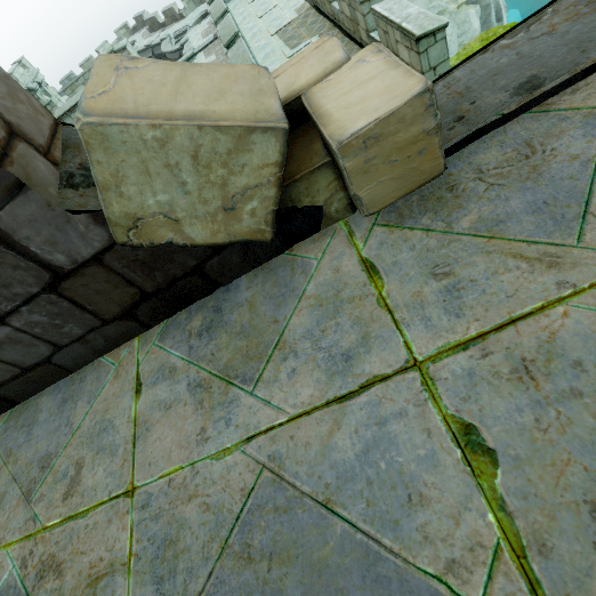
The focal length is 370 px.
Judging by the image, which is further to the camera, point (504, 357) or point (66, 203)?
point (66, 203)

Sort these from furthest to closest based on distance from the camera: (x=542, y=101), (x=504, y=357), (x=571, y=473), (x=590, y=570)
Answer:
(x=542, y=101)
(x=504, y=357)
(x=571, y=473)
(x=590, y=570)

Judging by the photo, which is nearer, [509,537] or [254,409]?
[509,537]

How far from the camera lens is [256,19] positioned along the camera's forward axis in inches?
604

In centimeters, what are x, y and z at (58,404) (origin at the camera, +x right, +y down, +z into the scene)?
(-128, 57, 193)

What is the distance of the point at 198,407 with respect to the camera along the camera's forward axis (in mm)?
1501

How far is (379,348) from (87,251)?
3.95 ft

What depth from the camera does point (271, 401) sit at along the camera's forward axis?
136cm

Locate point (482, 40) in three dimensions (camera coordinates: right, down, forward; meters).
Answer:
(4.44, -6.21, 8.87)

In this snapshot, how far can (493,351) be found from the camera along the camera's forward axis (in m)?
1.11

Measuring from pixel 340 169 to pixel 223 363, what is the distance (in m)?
0.93

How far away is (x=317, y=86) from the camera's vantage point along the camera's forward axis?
148 cm

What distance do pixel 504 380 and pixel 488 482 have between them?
28 centimetres

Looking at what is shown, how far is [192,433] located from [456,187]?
143 centimetres

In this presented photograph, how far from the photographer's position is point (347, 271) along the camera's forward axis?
1502mm

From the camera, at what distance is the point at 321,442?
1.20 meters

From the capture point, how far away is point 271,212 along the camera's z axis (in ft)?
4.77

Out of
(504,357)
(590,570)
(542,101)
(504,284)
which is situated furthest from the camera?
(542,101)

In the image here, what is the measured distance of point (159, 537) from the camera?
4.24ft

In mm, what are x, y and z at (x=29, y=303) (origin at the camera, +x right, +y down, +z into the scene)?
(-1178, 23, 1569)

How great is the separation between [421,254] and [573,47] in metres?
1.11

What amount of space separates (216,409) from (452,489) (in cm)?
88
